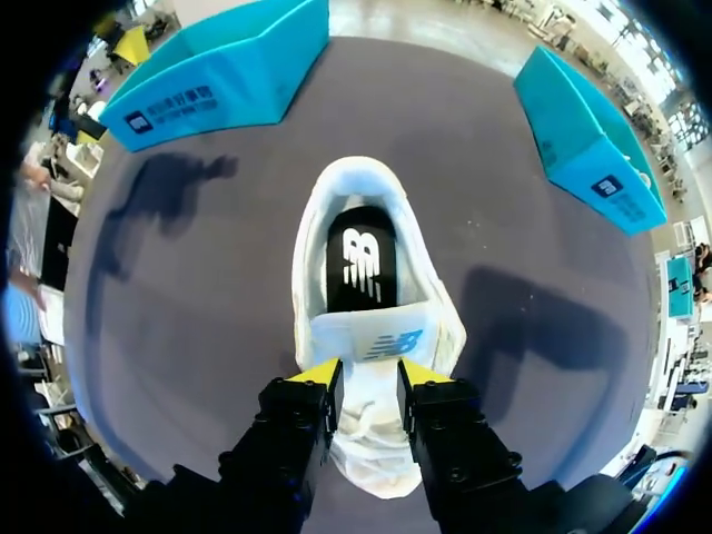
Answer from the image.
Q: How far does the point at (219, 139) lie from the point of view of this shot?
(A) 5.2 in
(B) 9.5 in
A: (B) 9.5 in
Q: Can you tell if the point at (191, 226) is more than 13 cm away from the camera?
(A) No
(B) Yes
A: (B) Yes
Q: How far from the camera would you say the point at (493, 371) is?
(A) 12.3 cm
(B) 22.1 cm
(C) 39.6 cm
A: (B) 22.1 cm
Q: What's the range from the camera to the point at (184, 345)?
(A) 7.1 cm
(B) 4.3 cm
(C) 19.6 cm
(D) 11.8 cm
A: (C) 19.6 cm
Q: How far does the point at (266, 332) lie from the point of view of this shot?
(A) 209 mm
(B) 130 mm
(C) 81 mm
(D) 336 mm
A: (A) 209 mm
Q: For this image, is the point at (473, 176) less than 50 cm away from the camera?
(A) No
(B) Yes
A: (B) Yes
